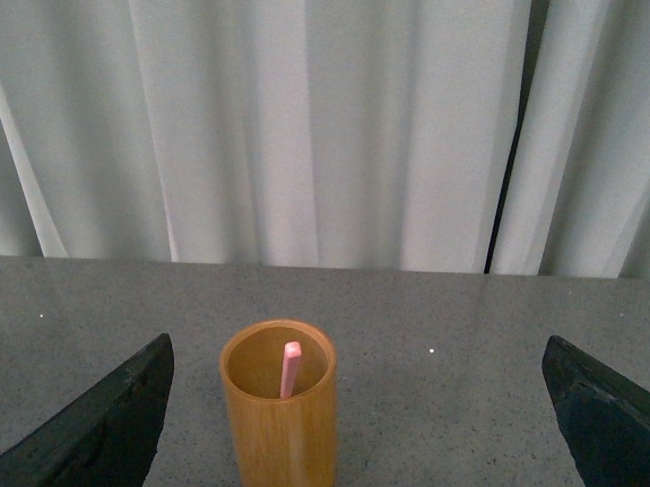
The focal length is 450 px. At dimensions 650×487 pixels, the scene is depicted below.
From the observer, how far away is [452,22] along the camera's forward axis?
47.1 centimetres

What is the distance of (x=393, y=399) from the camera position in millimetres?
438

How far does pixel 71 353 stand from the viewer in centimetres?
49.4

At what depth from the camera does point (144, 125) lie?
580mm

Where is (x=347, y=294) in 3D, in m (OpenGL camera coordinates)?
(0.029, -0.067, -0.594)

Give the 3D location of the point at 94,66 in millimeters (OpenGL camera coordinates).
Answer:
(-288, 222, -551)

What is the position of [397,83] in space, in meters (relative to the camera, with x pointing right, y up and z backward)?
(0.084, 0.187, -0.527)

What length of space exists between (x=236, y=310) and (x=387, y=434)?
0.25 meters

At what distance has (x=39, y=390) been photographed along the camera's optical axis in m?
0.45

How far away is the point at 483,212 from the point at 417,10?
0.844 feet

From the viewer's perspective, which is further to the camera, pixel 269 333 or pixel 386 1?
pixel 386 1

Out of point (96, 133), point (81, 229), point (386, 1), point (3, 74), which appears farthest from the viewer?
point (81, 229)

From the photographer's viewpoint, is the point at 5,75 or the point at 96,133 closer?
the point at 5,75

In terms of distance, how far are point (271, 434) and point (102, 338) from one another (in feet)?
1.04

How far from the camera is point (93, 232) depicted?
2.160 ft

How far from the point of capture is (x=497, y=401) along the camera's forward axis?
435 mm

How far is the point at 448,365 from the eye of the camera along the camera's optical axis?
1.571ft

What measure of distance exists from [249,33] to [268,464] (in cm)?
43.9

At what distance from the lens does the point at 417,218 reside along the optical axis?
1.970ft

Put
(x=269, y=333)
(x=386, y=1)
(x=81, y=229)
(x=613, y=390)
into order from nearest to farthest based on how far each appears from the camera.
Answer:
(x=613, y=390) → (x=269, y=333) → (x=386, y=1) → (x=81, y=229)

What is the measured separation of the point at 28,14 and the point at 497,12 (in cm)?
51.9

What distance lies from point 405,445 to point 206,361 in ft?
0.73
